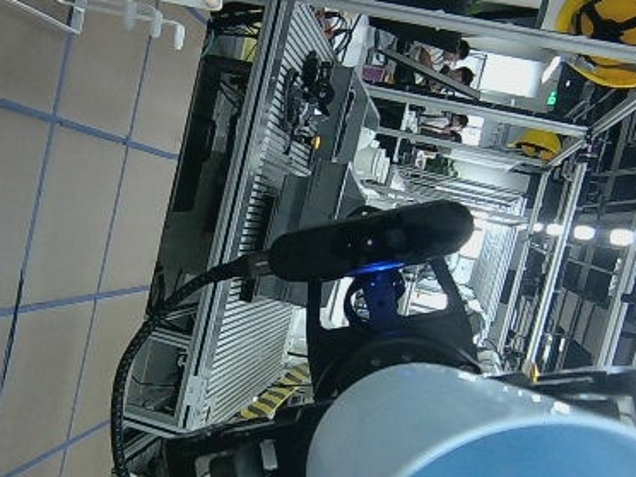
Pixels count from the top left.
Report the depth value at the spot at x=21, y=36. (in m) Answer in a sentence.
The spot at x=21, y=36 sits about 0.84 metres away.
What's the depth to the spot at x=447, y=269 in m? Answer in a sentence.
Its depth is about 0.34 metres.
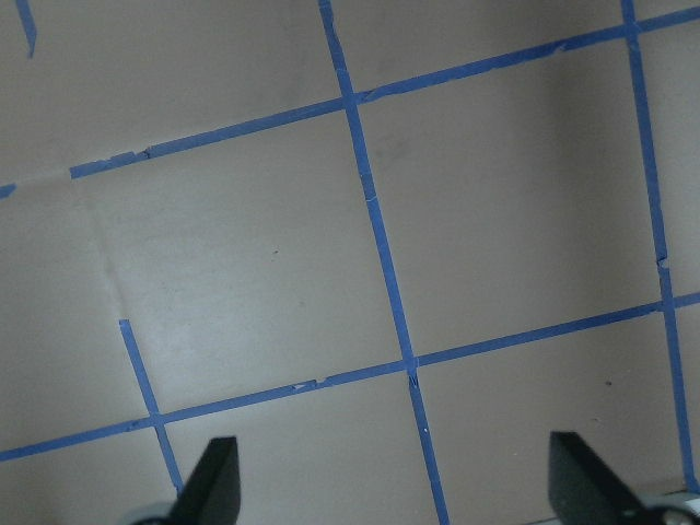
Report the depth value at the spot at x=400, y=386. (in m) Answer in a sentence.
The spot at x=400, y=386 sits about 0.48 metres away.
What's the depth to the spot at x=6, y=488 in m? Answer in a sentence.
Its depth is about 0.50 metres.
